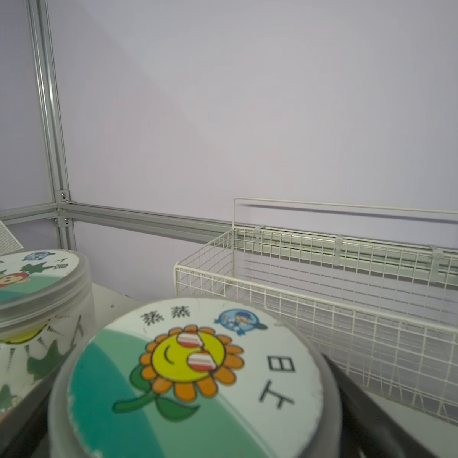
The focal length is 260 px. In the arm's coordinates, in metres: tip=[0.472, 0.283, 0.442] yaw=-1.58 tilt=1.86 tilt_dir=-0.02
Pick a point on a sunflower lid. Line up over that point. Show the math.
Sunflower lid: pixel (194, 377)
Where the gripper would land: (193, 370)
Error right in the image ≈ 0.001 m
Error up in the image ≈ -0.027 m
Image right, in the arm's axes = (cos(yaw), sin(yaw)) = (cos(-1.58), sin(-1.58)) = (-0.009, -1.000)
Image up, in the arm's axes = (-sin(yaw), cos(yaw)) = (1.000, -0.009)
Move = error right × image right + error up × image up = 0.001 × (-0.009, -1.000) + (-0.027) × (1.000, -0.009) = (-0.027, -0.001) m
Goal = tip + move = (0.472, 0.283) + (-0.027, -0.001) = (0.445, 0.282) m
Distance to move = √((-0.027)² + (-0.001)²) = 0.027 m
Lined up before the move (within 0.02 m)? 0.027 ≥ 0.02, so no
